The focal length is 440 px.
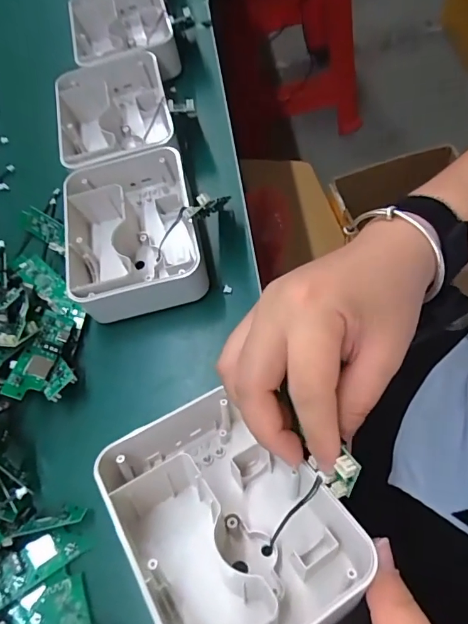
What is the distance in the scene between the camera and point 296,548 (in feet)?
0.77

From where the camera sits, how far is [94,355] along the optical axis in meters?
0.34

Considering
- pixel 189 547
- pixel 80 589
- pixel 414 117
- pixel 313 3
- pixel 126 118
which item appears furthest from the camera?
pixel 414 117

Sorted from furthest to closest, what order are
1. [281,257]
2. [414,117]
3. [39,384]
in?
[414,117] → [281,257] → [39,384]

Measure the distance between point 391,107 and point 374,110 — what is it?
2.02 inches

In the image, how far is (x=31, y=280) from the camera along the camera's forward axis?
0.37 m

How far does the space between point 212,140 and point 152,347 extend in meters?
0.21

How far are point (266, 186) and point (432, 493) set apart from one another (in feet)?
2.01

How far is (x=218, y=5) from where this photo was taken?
3.324 ft

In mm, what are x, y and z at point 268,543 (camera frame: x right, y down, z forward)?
(19, 125, 239)

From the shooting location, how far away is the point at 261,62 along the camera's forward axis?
1.15m

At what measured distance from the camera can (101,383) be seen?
334mm

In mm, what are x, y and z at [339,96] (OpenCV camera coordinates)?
(292, -596, 1226)

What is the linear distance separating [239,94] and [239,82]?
0.03 m

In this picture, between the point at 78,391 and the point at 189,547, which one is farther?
the point at 78,391

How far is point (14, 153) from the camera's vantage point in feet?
1.45

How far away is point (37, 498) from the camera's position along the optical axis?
11.86 inches

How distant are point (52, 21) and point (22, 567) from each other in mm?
517

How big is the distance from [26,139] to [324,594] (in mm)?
459

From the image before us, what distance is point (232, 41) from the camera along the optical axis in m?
1.09

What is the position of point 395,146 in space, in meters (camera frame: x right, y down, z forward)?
(0.485, -0.498, 1.332)

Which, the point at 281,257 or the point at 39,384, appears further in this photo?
the point at 281,257

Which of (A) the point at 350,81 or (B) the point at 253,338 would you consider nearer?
(B) the point at 253,338
